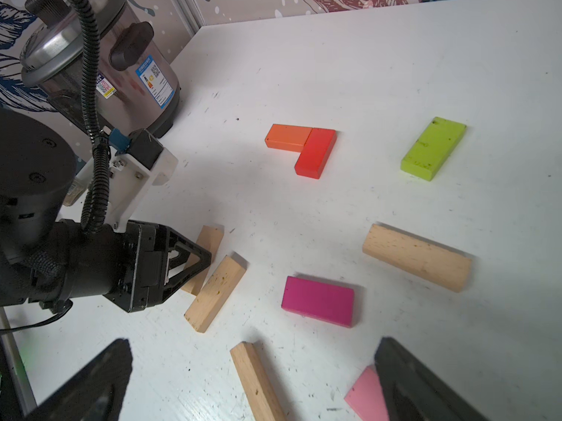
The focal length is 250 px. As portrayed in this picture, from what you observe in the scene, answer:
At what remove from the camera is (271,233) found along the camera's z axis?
289mm

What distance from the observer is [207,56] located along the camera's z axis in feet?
1.794

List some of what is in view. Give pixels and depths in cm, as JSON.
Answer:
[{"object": "pink block", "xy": [366, 397], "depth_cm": 18.8}]

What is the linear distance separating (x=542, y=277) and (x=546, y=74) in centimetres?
20.5

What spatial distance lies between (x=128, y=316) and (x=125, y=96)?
1.002 feet

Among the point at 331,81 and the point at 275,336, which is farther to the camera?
the point at 331,81

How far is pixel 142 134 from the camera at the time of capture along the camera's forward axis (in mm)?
218

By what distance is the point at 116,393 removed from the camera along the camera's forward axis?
0.080 metres

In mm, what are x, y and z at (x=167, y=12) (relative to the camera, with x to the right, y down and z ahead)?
(-296, -480, 613)

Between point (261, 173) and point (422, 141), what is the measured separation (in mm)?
181

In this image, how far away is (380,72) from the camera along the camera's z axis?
1.168 feet

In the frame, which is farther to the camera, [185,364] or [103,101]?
[103,101]

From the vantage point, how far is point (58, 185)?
11.7 centimetres

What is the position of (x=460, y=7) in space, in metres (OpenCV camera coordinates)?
(0.241, -0.258, 0.367)

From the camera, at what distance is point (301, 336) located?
9.08 inches

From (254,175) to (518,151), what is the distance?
0.265 m

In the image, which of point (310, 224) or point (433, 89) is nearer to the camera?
point (310, 224)

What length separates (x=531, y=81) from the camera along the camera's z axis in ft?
0.933
